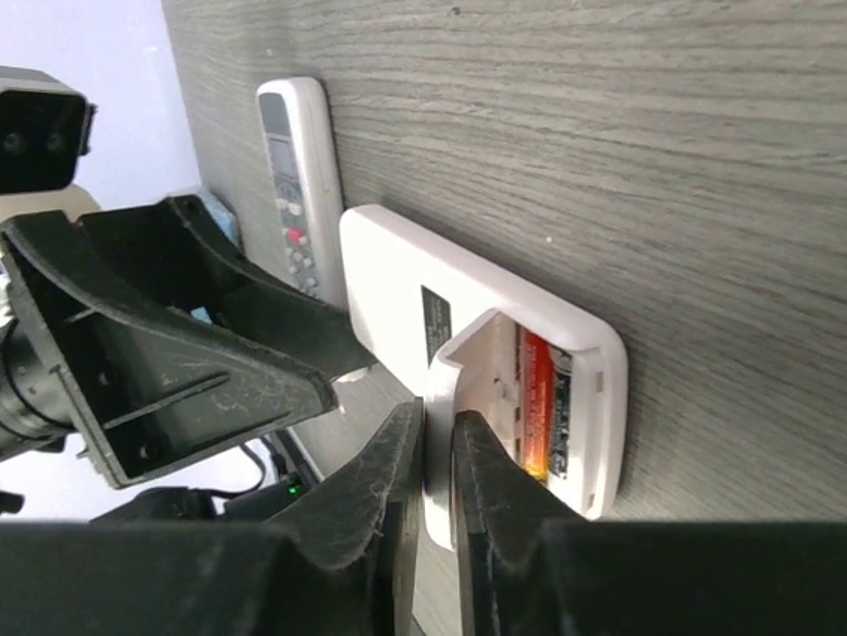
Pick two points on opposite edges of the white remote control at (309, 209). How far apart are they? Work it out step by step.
True size ≈ 9.0 cm
Endpoints: (288, 79), (325, 300)
Size in the image = √((325 - 288)² + (300 - 79)²) = 224 px
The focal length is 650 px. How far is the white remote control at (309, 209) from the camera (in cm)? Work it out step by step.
Distance = focal length · true size / size in the image = 650 · 9.0 / 224 = 26.1 cm
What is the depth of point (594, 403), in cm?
13.8
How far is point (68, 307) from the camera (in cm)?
22.2
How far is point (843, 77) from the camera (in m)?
0.09
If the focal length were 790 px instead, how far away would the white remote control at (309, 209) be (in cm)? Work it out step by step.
Distance = focal length · true size / size in the image = 790 · 9.0 / 224 = 31.7 cm
